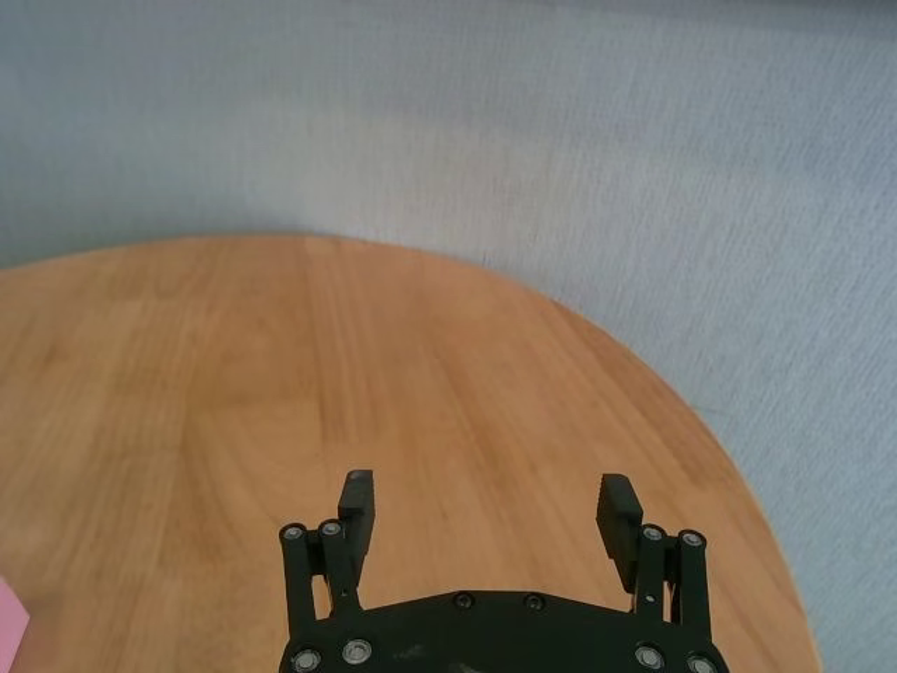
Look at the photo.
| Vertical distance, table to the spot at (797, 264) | 0.05 m. |
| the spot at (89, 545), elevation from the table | 0.00 m. |
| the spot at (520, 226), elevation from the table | 0.04 m. |
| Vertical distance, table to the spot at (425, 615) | 0.13 m. |
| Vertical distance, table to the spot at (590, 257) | 0.02 m. |
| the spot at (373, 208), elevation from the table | 0.03 m. |
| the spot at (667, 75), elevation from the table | 0.17 m. |
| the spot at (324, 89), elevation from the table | 0.13 m. |
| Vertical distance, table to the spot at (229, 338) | 0.00 m. |
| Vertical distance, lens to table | 0.23 m. |
